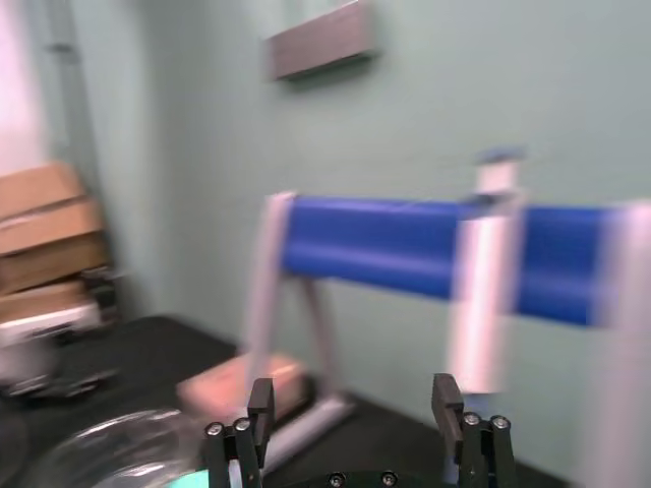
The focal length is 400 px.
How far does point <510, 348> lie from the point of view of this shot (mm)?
roughly 647 millimeters
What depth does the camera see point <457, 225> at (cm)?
roughly 27.2 centimeters
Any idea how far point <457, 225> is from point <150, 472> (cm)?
roughly 29.4 centimeters
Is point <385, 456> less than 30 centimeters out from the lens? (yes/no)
no
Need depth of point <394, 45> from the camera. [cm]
roughly 68.5 centimeters
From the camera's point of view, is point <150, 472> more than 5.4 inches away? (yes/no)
yes
